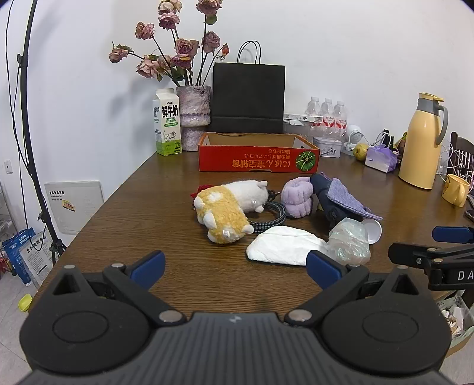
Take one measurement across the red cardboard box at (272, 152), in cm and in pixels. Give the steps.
Real span ~ 31.8 cm
Edge pixels: (198, 151), (319, 154)
Span in pixels = sqrt((319 - 198)**2 + (154 - 151)**2) = 121 px
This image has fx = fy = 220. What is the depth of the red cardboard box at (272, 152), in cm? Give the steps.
Distance from the camera = focal length * real span / span in pixels = 220 * 31.8 / 121 = 57.8 cm
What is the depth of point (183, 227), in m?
0.339
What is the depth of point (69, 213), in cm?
97.2
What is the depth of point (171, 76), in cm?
64.8
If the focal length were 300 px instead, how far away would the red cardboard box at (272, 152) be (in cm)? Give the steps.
Distance from the camera = focal length * real span / span in pixels = 300 * 31.8 / 121 = 78.8 cm
